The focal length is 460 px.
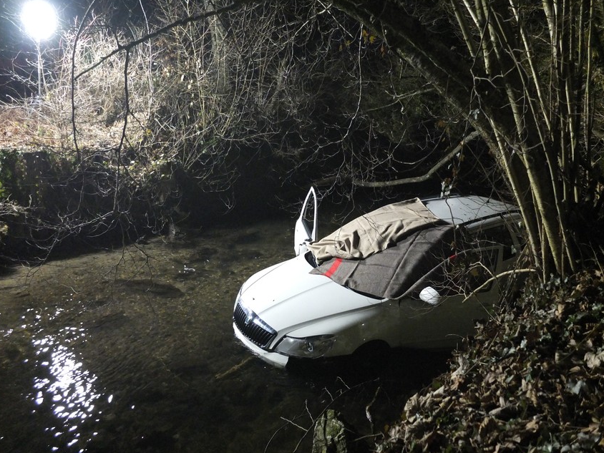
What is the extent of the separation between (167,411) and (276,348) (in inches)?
56.6

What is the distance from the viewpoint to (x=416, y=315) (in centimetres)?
536

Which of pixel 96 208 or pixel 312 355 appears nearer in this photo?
pixel 312 355

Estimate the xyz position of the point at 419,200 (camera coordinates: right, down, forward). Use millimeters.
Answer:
(1676, -379, 6617)

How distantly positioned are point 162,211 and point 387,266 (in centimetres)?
835

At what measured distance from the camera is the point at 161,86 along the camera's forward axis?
489 inches

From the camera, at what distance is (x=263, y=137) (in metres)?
12.9

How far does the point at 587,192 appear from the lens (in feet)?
15.1

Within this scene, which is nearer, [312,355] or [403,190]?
[312,355]

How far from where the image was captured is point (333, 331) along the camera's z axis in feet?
16.9

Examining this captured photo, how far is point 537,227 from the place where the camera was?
4.64m

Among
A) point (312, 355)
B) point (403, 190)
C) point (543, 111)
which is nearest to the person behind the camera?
point (543, 111)

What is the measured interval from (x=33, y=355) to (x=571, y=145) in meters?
7.20

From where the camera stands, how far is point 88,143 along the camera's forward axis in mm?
12251

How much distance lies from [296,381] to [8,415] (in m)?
3.30

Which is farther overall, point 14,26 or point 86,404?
point 14,26

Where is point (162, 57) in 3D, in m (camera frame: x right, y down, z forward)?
(-3.88, -4.68, 12.86)

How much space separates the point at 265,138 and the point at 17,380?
8.26 m

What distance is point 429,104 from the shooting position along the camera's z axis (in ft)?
34.8

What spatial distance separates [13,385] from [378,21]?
5987 millimetres

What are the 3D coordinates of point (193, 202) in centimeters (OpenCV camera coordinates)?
(-308, -69, 1315)

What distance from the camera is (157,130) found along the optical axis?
12340mm

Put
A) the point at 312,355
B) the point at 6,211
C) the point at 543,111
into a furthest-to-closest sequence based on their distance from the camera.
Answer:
1. the point at 6,211
2. the point at 312,355
3. the point at 543,111
